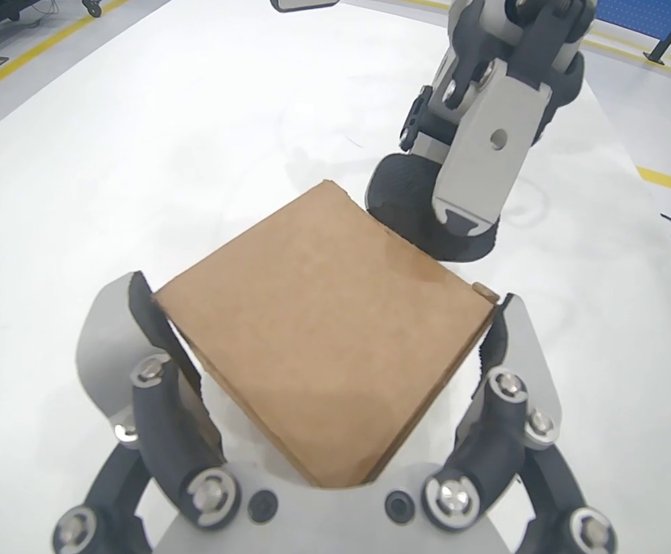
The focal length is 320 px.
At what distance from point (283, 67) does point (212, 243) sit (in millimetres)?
245

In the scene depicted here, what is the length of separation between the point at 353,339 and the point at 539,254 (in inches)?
8.14

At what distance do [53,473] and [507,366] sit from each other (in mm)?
184

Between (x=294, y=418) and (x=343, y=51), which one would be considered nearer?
(x=294, y=418)

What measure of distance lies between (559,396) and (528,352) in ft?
0.385

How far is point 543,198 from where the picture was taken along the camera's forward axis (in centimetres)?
27.2

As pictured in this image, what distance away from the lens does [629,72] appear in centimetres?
203.1

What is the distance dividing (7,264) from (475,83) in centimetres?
25.9

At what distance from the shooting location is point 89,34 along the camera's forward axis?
164.2 cm

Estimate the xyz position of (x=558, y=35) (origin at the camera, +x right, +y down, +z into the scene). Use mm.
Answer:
(66, -72, 90)

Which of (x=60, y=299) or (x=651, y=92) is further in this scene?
(x=651, y=92)

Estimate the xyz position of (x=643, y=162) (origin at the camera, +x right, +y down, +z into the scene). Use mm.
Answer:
(1453, -542, 1423)

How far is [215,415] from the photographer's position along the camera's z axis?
0.150 m

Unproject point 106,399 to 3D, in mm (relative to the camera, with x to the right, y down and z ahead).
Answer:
(-57, 31, 78)

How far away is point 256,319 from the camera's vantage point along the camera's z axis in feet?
0.305

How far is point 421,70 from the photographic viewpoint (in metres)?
0.373

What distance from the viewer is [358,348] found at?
0.092 meters

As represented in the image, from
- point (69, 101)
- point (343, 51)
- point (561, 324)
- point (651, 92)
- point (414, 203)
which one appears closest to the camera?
point (414, 203)

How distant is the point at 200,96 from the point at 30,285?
0.707ft

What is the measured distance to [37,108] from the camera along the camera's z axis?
0.261 m

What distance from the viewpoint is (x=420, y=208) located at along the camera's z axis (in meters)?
0.139

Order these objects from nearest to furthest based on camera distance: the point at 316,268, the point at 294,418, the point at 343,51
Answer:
1. the point at 294,418
2. the point at 316,268
3. the point at 343,51

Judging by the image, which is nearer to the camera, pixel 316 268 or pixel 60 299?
pixel 316 268
